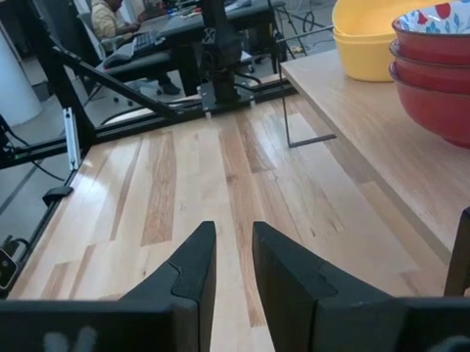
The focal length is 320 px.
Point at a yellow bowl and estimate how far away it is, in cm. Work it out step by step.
Pixel: (365, 57)
Endpoints: (361, 81), (364, 42)
Size in pixels = √((364 - 361)² + (81 - 42)²) = 39 px
Actual size ≈ 4.2 cm
Depth = focal length × actual size / size in pixels = 320 × 4.2 / 39 = 34.5 cm
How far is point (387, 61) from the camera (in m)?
0.313
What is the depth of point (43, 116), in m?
3.702
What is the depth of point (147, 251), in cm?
43.6
